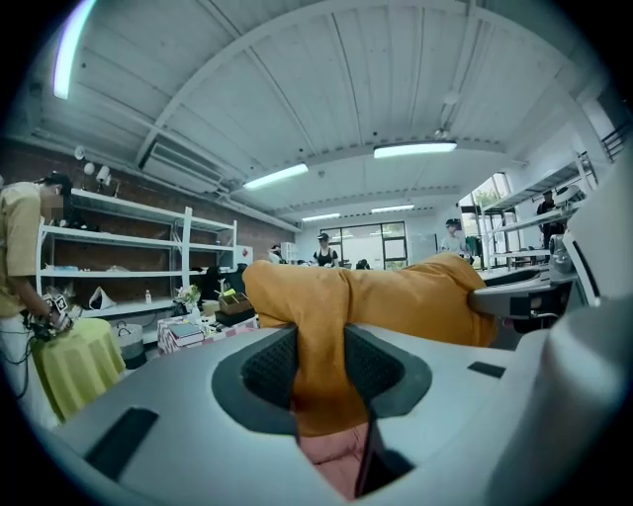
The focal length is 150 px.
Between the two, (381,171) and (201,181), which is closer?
(201,181)

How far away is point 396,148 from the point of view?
1606 millimetres

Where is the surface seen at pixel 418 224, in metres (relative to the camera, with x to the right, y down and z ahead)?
(3.514, -0.934, 4.666)

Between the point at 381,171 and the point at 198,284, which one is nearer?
the point at 198,284

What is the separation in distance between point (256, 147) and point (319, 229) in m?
3.756

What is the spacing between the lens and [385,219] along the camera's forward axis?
499.0 centimetres

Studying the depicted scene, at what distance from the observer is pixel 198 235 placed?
247.9 cm

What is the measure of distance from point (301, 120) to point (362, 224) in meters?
4.171

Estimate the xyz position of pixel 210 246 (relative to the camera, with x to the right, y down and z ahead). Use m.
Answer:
(-1.811, -0.081, 2.197)

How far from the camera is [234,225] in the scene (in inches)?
105.91

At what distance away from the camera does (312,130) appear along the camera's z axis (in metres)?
1.735

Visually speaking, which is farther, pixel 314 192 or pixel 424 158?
pixel 314 192

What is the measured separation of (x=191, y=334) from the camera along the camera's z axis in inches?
25.12

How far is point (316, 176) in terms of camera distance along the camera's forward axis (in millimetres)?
2965

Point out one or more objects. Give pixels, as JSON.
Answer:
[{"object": "orange pillow", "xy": [396, 297]}]

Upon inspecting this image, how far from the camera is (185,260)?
69.22 inches

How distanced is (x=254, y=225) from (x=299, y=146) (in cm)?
271.2

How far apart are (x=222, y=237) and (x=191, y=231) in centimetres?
65.7
